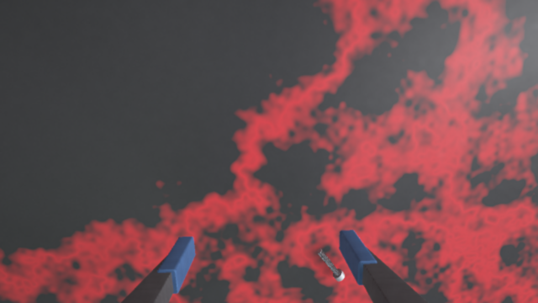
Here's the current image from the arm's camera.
Would a move to the left bring the gripper in line with point [129, 27]? (yes/no)
=> yes
Would a move to the left bring the gripper in line with the bolt? (yes/no)
=> no
Would a move to the left bring the gripper in line with point [419, 225]? (yes/no)
=> no
